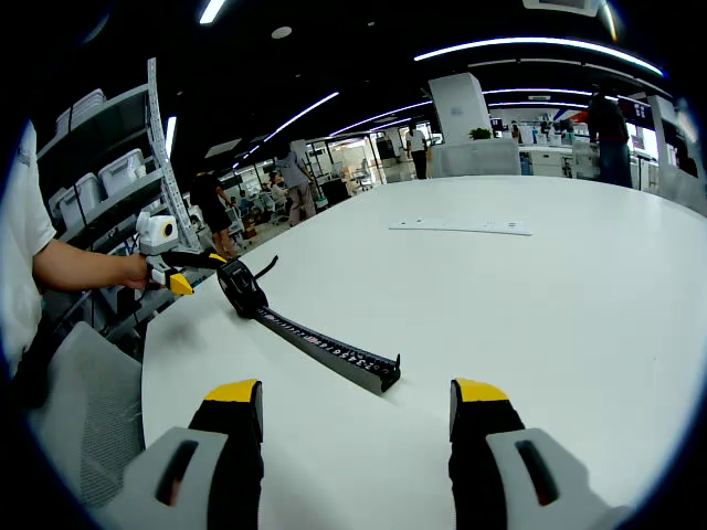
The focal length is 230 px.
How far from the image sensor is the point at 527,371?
0.134 meters

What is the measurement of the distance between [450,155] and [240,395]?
44.10 inches

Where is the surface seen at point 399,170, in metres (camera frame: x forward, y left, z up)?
(5.141, -0.989, 2.424)

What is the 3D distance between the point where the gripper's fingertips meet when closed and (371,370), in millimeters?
49

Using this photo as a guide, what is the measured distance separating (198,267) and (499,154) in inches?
42.36

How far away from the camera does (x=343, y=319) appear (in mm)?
266

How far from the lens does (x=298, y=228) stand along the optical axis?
766mm

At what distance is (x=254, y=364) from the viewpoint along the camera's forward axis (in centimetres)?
23.2

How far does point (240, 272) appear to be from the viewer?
0.317m

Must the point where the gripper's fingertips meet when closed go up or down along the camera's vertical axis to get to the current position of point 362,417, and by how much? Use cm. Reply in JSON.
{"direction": "down", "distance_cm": 4.6}

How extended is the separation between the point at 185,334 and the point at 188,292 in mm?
126

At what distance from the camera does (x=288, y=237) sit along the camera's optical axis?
68.7cm

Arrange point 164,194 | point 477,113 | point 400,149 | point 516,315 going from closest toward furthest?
point 516,315
point 164,194
point 477,113
point 400,149

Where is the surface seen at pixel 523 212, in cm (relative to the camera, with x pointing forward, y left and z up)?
(38.6, -34.2, 12.4)

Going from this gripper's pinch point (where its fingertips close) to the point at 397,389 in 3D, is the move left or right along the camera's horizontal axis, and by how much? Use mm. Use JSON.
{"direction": "right", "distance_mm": 27}

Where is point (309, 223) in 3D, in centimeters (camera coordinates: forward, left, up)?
(77.0, 16.2, 16.6)

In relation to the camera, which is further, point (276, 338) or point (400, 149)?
point (400, 149)

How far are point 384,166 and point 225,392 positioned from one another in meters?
5.842

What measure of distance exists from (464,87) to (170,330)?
5.524 m

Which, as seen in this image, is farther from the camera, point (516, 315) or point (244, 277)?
point (244, 277)

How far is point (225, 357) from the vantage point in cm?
25.4

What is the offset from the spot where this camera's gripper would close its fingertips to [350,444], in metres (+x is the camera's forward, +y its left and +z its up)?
(0.007, 0.009, -0.059)

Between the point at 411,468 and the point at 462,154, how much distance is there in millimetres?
1087

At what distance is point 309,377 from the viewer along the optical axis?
200 millimetres

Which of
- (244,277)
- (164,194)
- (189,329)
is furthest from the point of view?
(164,194)

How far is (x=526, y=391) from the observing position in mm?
121

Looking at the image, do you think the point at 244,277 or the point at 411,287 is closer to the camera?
the point at 411,287
